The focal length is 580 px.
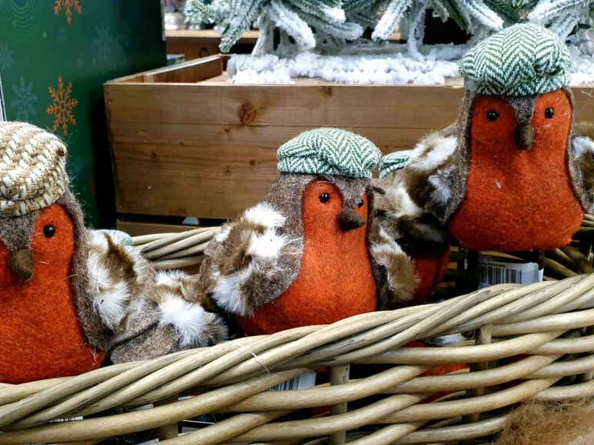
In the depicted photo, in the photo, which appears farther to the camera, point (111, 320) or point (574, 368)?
point (574, 368)

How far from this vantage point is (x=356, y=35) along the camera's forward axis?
1.01 meters

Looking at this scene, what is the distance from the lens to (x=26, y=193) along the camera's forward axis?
385 millimetres

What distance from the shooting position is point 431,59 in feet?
3.34

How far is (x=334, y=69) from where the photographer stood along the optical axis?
0.95 metres

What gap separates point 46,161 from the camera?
15.8 inches

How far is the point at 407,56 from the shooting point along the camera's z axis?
103 cm

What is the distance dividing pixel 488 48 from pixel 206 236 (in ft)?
1.18

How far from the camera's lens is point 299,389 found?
46 centimetres

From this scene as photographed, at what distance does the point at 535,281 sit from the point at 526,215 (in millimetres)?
118

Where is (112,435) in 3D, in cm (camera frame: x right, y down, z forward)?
(-13, 15, 41)

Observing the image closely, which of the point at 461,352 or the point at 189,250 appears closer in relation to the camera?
the point at 461,352

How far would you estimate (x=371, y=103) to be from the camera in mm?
839

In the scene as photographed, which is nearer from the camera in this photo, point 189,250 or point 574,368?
point 574,368

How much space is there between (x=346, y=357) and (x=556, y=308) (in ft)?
0.65

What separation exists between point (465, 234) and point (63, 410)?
0.41 metres

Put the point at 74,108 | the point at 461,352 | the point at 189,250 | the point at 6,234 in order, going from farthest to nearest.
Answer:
the point at 74,108, the point at 189,250, the point at 461,352, the point at 6,234

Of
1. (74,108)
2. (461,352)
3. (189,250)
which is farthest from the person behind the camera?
(74,108)

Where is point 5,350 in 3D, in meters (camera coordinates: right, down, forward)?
(-0.22, 0.10, 0.42)

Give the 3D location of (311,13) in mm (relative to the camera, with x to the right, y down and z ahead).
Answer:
(23, -348, 973)

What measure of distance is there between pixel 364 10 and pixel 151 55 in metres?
0.42

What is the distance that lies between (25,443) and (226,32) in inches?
29.5

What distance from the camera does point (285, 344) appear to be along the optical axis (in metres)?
0.43
